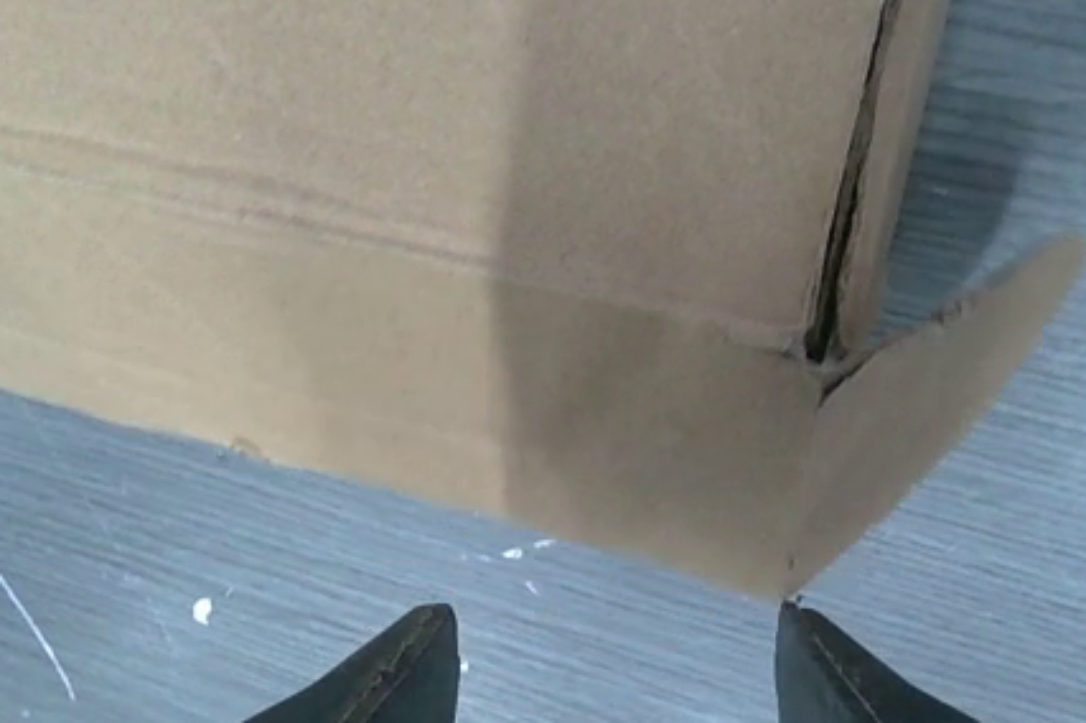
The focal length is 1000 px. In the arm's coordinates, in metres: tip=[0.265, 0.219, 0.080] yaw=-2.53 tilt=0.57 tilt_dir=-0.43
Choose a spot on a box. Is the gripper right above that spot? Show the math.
Box: at (520, 304)
Spot straight below the gripper: (712, 466)
Offset right in the picture ≈ -0.013 m
Offset up in the picture ≈ 0.046 m
Picture right, in the arm's axes = (cos(yaw), sin(yaw)) = (cos(-2.53), sin(-2.53)) = (-0.819, -0.574)
Picture up, in the arm's axes = (-sin(yaw), cos(yaw)) = (0.574, -0.819)
Move = offset right × picture right + offset up × picture up = -0.013 × (-0.819, -0.574) + 0.046 × (0.574, -0.819) = (0.037, -0.030) m
New position = tip + move = (0.265, 0.219) + (0.037, -0.030) = (0.302, 0.189) m
Distance to move = √(0.037² + (-0.030)²) = 0.048 m
Lined up (within 0.02 m)? 0.048 ≥ 0.02, so no
